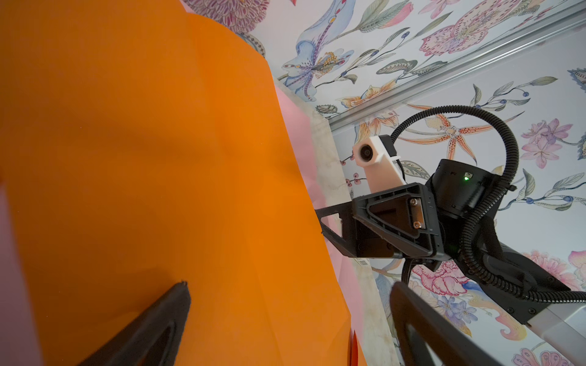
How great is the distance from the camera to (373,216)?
6.91 inches

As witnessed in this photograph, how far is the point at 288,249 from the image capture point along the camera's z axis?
0.18 metres

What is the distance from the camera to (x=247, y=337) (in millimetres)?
124

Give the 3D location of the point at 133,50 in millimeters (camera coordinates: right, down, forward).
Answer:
(-83, -64, 109)

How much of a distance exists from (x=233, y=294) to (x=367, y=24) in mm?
332

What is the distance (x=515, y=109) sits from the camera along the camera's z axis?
1.508 feet

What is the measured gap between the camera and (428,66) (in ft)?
1.54

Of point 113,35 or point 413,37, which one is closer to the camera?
point 113,35

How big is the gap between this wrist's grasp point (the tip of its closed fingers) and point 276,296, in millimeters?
67

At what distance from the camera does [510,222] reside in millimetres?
470

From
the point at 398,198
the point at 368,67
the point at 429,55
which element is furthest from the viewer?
the point at 429,55

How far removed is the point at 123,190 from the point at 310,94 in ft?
1.27

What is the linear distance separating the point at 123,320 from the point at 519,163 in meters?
0.70

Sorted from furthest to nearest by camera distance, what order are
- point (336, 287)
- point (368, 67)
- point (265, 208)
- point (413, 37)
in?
1. point (368, 67)
2. point (413, 37)
3. point (336, 287)
4. point (265, 208)

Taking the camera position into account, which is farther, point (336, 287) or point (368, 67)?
point (368, 67)

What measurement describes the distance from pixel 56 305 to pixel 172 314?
3.5cm

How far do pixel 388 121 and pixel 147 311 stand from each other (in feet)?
2.05

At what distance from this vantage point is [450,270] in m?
0.52

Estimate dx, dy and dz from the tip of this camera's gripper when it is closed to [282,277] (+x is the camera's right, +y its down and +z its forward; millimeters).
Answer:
(-7, 24, 69)

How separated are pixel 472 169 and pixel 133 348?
0.880 ft

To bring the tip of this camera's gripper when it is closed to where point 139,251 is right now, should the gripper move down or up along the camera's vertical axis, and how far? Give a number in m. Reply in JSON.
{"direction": "up", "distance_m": 0.021}

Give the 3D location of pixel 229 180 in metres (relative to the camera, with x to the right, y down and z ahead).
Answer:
(-0.042, 0.001, 0.144)

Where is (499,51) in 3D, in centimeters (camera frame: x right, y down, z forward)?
(45.6, -26.0, 44.7)

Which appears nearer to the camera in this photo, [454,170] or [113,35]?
[113,35]

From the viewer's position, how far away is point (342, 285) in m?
0.30

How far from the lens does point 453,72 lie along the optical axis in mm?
481

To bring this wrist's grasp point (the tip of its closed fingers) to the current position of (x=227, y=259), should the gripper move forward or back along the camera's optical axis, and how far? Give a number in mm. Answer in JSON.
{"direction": "forward", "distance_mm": 31}
